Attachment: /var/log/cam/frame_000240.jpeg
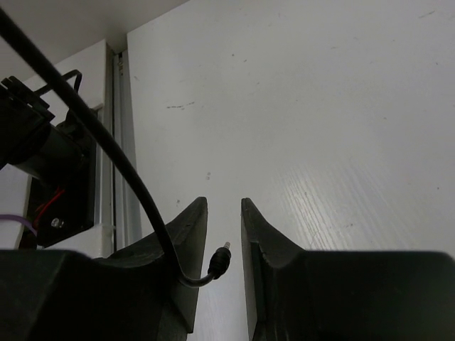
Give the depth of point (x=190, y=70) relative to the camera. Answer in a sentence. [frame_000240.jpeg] I'd estimate 39.6 cm.
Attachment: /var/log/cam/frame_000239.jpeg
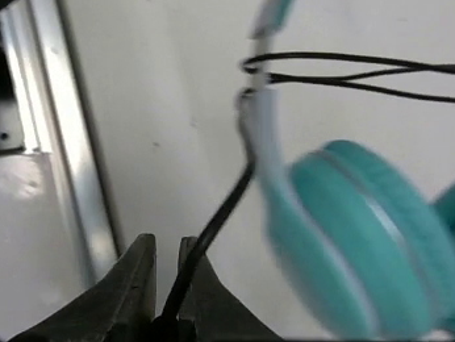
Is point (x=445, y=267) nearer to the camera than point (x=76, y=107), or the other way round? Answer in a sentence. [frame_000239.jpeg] The nearer one is point (x=445, y=267).
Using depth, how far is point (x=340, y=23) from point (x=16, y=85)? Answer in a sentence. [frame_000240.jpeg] That's roughly 36.6 cm.
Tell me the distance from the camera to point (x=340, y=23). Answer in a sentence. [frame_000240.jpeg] Point (x=340, y=23) sits about 34.4 cm away.
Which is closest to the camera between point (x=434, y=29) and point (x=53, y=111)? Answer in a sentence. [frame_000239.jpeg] It's point (x=53, y=111).
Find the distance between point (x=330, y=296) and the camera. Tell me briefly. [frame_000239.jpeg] Approximately 18.4 cm.
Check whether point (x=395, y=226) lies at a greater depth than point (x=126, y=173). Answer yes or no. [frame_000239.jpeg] no
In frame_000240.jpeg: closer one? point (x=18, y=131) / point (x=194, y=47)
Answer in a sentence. I'd say point (x=18, y=131).
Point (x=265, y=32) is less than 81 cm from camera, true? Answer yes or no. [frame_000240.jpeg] yes
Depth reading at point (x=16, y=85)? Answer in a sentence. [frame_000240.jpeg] It's 26.7 cm away.
